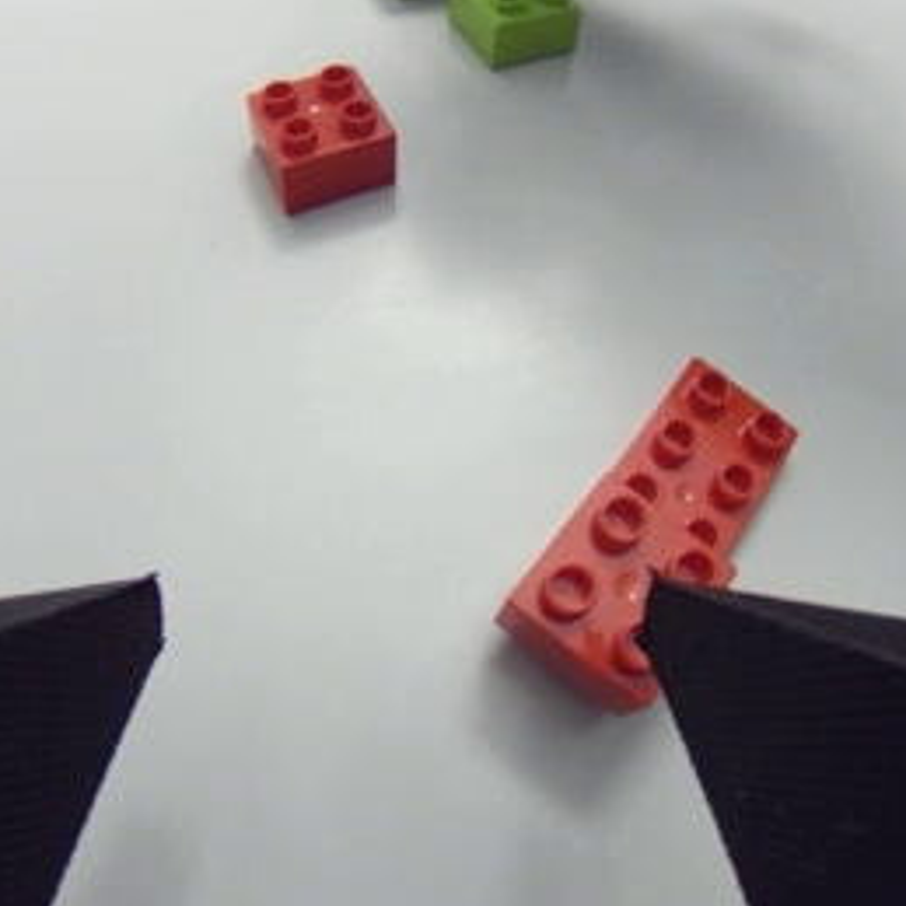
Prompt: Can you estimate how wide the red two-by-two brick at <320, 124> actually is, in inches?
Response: 1.2 in or so.

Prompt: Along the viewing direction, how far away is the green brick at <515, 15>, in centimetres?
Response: I'd estimate 21.8 cm.

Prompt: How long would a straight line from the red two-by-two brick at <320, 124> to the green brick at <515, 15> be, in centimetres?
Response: They're about 7.5 cm apart.

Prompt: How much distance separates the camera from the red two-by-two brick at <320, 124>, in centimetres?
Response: It's about 19.4 cm away.

